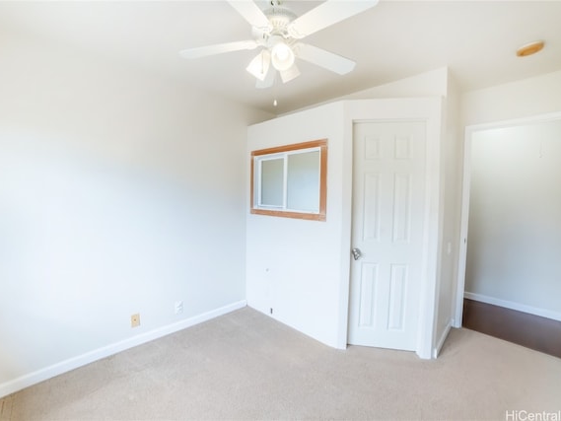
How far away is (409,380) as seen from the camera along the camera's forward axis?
2131 mm

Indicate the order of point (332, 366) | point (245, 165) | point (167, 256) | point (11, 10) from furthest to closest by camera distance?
point (245, 165), point (167, 256), point (332, 366), point (11, 10)

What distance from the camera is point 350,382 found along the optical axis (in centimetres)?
210

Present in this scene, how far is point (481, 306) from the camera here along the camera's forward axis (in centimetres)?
366

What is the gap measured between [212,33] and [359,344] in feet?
9.59

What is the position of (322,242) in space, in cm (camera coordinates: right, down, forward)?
(41, 31, 262)

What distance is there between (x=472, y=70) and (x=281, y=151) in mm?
1861

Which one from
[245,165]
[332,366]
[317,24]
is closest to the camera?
[317,24]

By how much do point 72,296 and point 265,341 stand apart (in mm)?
1755

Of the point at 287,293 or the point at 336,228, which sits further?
the point at 287,293

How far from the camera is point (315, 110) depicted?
2.63m

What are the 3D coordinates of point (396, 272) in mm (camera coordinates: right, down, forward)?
(1068, 573, 2501)

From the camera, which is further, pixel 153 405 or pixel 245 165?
pixel 245 165

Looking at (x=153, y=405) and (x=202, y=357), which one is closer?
(x=153, y=405)

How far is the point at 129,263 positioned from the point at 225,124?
5.99 ft

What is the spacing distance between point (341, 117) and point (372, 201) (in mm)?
812

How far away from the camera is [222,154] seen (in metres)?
3.13

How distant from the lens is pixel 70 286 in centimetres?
212

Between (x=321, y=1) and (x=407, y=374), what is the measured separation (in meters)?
2.73

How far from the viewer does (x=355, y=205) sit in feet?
8.26

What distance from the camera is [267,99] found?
3.15 meters

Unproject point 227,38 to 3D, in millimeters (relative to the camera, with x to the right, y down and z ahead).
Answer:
(-390, -1243, 1915)

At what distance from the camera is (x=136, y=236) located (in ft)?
8.11
